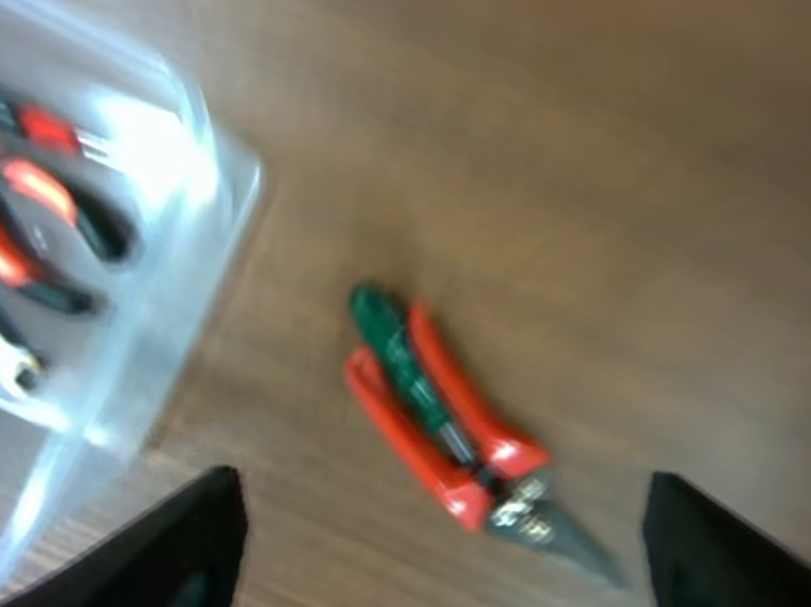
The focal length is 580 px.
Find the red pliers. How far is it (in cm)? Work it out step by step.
Position in the image: (490, 490)
Opposite edges: (444, 506), (525, 437)
Size in the image = sqrt((525 - 444)**2 + (506 - 437)**2) = 106 px
True size ~ 4.9 cm
Distance from the camera = focal length * true size / size in the image = 580 * 4.9 / 106 = 26.8 cm
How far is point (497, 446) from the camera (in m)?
0.264
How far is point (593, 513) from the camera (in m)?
0.278
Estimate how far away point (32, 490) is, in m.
0.275
